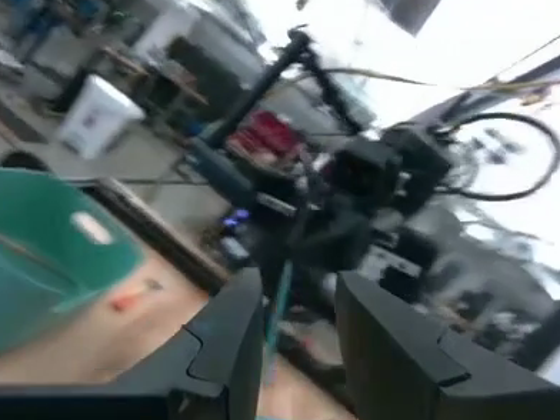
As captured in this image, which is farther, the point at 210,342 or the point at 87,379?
the point at 87,379

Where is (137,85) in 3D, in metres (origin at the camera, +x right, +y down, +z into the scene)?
(-1.515, -1.330, 4.837)

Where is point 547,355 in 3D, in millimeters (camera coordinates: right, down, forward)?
(432, 234, 763)

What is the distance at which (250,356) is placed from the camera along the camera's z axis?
0.077 m

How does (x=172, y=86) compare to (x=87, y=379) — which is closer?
(x=87, y=379)

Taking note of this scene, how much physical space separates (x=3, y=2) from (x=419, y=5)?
12.761 ft

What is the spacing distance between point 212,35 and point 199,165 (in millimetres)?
3923

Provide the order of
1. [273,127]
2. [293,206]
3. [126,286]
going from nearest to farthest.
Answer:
[293,206] < [126,286] < [273,127]

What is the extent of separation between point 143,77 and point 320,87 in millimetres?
3916

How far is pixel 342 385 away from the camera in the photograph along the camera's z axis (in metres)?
0.775

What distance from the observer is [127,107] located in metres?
4.033

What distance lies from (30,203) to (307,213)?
297 mm

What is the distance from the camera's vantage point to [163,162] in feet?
16.823

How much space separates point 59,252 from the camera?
49.7cm

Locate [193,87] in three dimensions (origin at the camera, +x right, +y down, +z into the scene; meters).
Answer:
(-0.922, -1.298, 4.867)

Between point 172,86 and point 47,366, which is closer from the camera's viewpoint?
point 47,366

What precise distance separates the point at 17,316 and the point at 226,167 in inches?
36.49

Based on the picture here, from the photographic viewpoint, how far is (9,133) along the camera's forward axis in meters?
3.282

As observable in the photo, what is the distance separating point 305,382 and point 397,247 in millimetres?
396

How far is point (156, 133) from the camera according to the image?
16.549 ft

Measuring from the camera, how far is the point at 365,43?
425.7cm

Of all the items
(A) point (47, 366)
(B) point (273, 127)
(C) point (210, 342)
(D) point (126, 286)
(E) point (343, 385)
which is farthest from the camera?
(B) point (273, 127)

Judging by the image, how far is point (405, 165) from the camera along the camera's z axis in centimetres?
47.2
